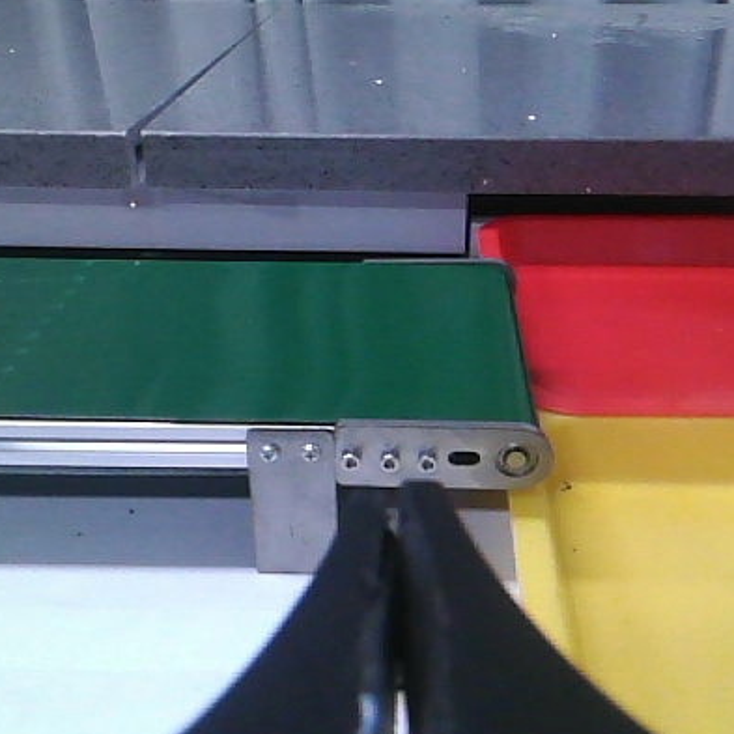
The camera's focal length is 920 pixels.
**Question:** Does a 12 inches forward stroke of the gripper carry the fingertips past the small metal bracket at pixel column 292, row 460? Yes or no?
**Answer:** Yes

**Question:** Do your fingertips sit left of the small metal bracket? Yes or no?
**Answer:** No

